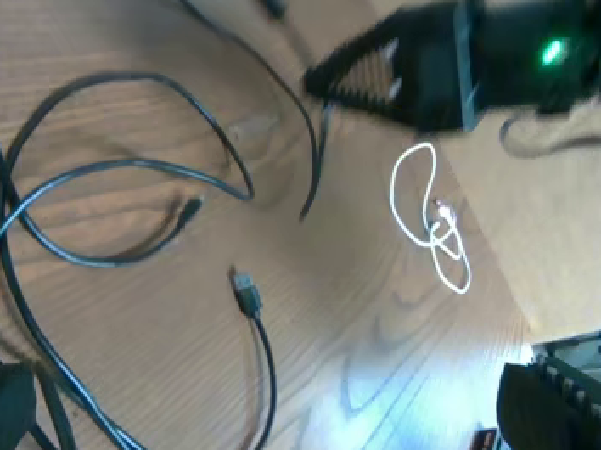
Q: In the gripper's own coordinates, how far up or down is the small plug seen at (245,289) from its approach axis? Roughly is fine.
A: Move 17 cm down.
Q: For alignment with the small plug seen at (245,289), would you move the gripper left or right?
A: Hmm, left.
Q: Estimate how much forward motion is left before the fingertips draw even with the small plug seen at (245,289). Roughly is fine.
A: Something like 27 cm.
